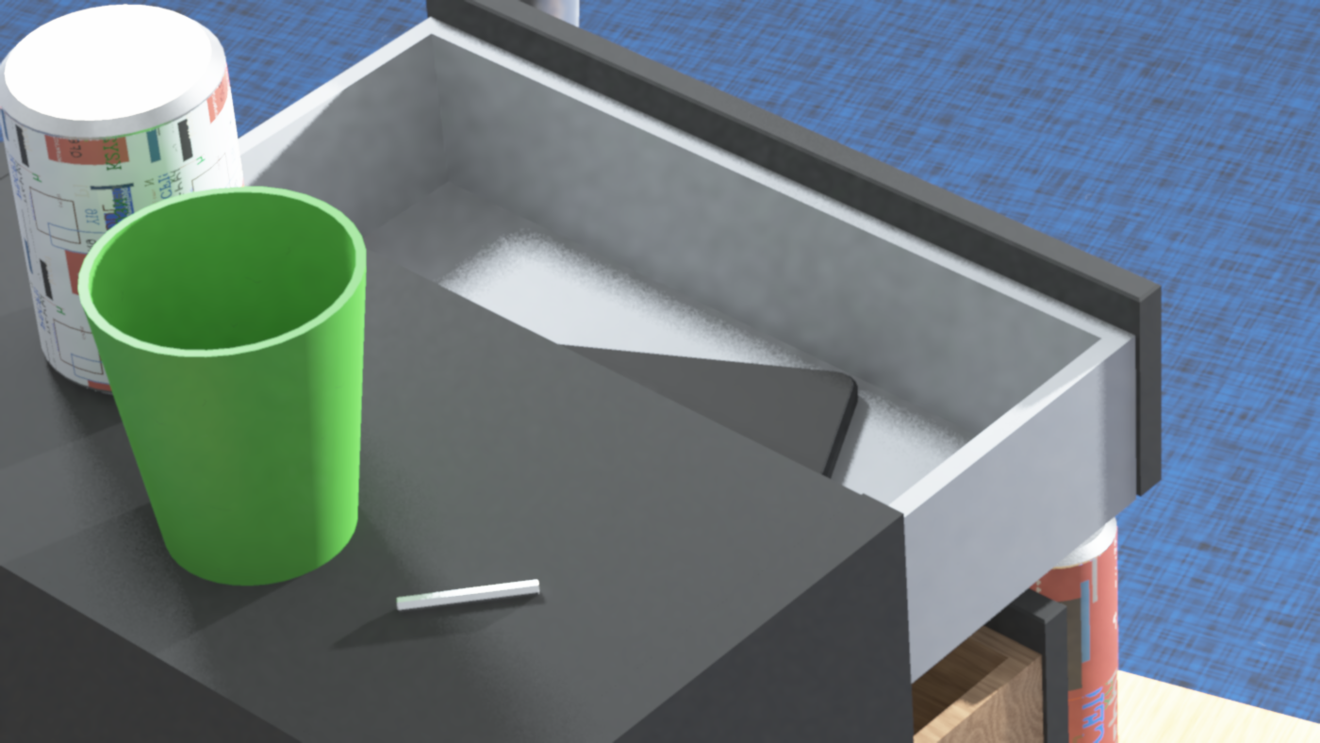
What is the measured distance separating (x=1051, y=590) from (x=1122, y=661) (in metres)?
1.338

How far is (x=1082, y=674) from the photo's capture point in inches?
76.94

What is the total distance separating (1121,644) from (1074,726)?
130.1 centimetres

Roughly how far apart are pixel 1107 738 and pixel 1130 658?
127.1 cm

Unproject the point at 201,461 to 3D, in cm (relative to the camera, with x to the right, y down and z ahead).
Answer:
(-13.9, 2.7, 141.6)

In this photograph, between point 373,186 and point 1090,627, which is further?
point 1090,627

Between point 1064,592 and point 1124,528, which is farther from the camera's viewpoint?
point 1124,528

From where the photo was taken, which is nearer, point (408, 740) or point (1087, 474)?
point (408, 740)

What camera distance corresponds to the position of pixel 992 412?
5.392 ft

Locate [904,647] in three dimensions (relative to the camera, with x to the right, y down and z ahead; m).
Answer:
(0.078, 0.088, 1.491)

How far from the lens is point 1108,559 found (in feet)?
6.329

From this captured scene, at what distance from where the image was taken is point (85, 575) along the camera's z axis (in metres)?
1.463

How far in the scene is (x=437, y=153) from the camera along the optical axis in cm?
179.1

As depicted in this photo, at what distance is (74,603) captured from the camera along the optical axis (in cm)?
145.2

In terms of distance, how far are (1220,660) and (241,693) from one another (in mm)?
1903

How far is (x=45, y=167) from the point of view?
148.1cm

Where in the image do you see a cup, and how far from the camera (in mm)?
(243, 414), 1401 mm

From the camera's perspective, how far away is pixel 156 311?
145.8 cm
